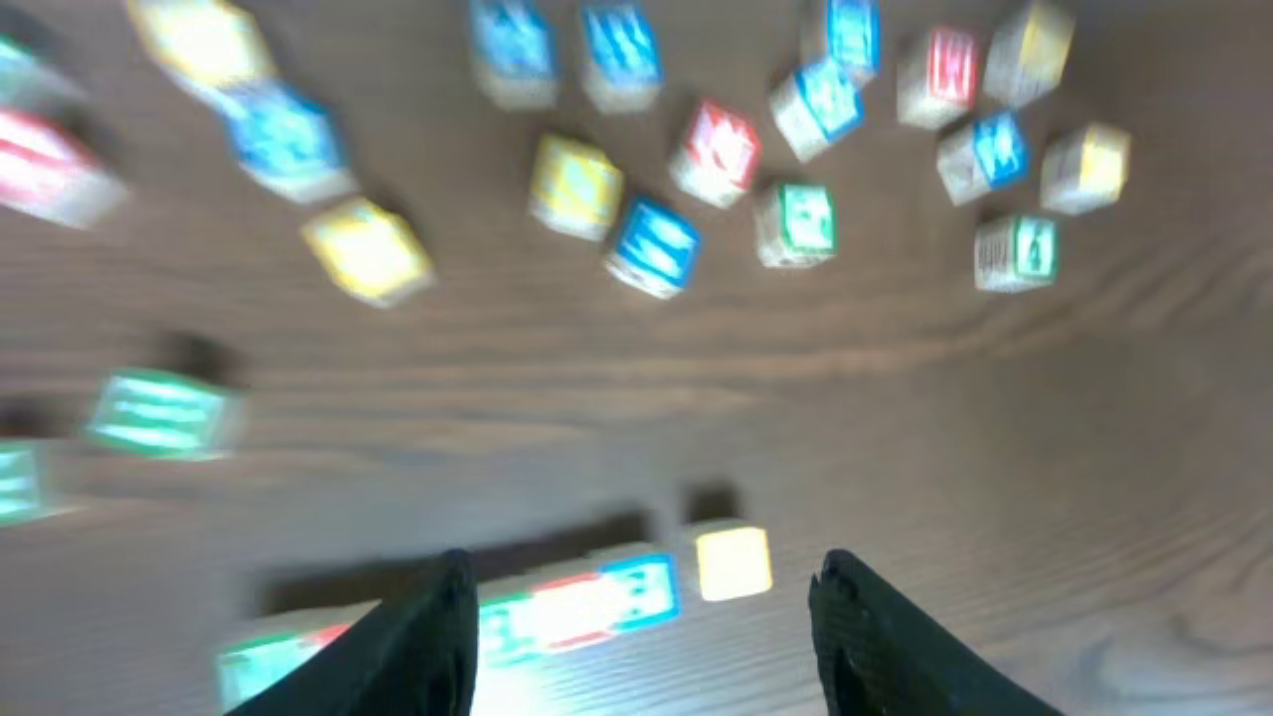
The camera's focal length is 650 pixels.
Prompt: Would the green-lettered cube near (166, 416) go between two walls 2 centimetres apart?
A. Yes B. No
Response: B.

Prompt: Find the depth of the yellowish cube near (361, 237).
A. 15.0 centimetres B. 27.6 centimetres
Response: B.

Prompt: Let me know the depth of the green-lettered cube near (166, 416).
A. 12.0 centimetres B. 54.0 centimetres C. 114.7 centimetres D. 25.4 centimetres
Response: D.

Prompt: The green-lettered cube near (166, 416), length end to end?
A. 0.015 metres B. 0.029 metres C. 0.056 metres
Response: C.

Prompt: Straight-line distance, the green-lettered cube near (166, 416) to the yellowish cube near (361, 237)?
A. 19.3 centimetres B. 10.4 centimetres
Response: B.

